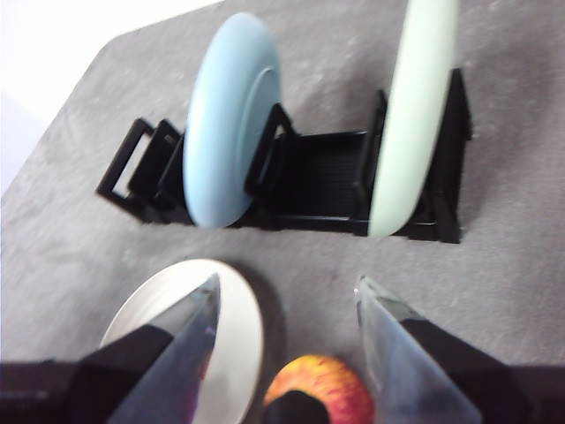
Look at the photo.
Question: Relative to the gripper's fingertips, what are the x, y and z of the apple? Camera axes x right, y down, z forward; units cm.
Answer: (2.0, 9.0, 12.5)

